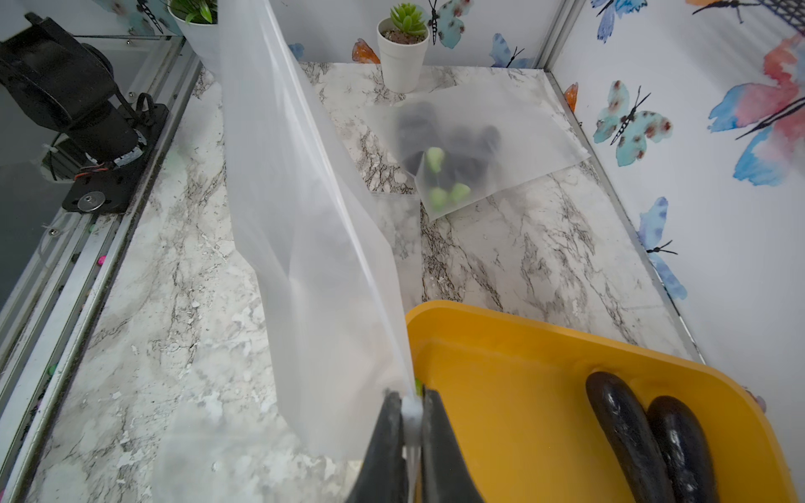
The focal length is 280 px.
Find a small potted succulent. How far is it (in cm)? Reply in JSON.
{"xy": [401, 30], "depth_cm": 47.8}
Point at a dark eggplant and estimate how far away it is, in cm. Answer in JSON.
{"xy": [613, 400], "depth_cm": 28.2}
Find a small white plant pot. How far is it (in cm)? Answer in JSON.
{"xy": [401, 56], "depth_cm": 47.5}
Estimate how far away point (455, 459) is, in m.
0.066
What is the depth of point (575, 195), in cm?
45.9
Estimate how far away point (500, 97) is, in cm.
54.7
